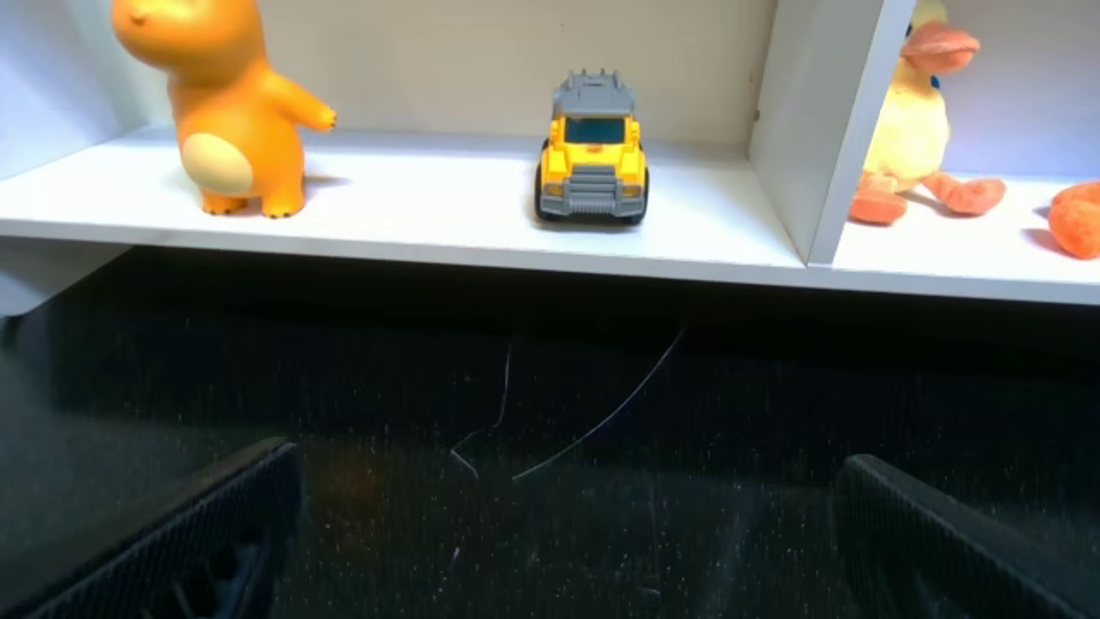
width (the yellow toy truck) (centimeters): 5
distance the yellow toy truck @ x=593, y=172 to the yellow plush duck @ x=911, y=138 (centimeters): 19
